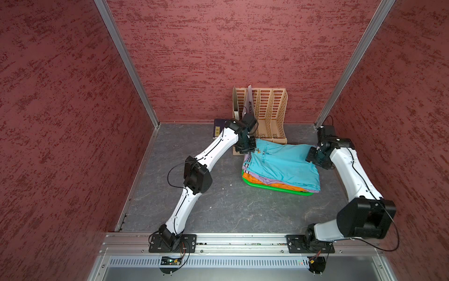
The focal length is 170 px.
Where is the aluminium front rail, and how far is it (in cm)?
(357, 256), 78.5 cm
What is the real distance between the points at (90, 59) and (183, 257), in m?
0.898
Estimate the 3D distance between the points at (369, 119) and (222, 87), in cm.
78.8
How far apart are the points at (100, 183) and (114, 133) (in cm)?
23.6
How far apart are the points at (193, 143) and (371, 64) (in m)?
1.043
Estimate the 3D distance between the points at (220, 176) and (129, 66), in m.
0.778
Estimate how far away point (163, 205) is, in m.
0.869
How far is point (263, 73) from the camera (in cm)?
96.9
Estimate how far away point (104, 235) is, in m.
0.761
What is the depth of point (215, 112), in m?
1.203
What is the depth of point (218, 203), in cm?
87.5
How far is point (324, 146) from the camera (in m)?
0.600
